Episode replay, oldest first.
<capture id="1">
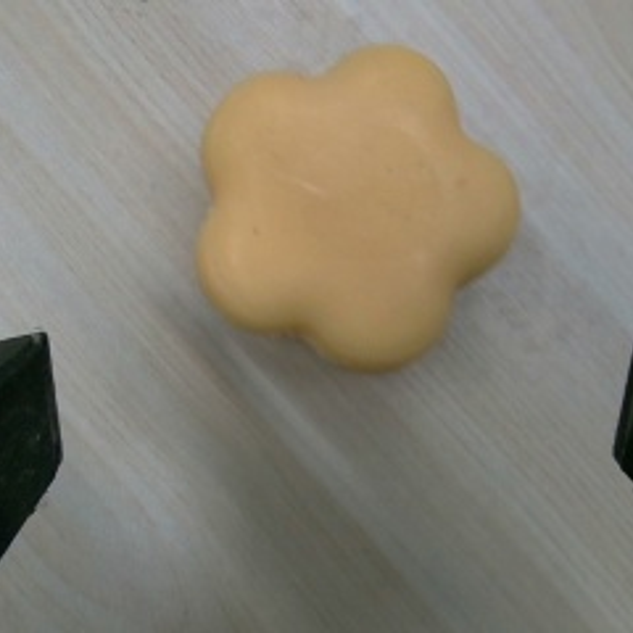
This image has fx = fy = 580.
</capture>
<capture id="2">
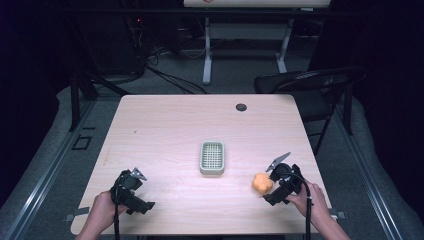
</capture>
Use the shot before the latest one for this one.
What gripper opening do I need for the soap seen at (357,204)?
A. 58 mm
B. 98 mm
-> A.
